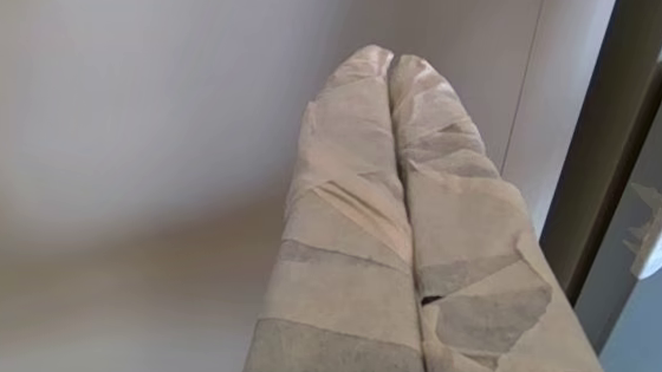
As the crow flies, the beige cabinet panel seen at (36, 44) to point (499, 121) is 0.34 m.
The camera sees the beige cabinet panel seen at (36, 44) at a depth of 0.36 m.
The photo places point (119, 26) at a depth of 0.38 m.
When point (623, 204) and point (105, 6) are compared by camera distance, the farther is point (623, 204).
